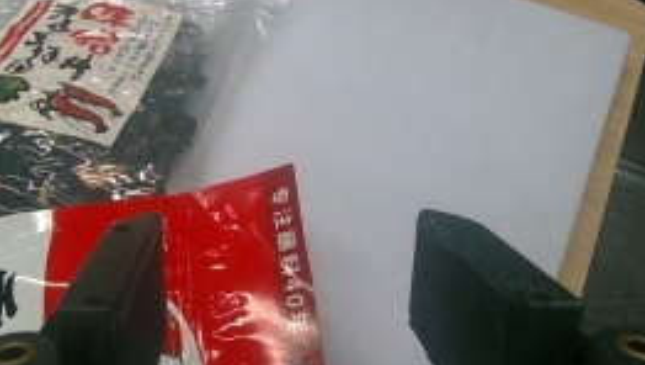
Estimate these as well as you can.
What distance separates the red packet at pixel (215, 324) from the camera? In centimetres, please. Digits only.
19.4
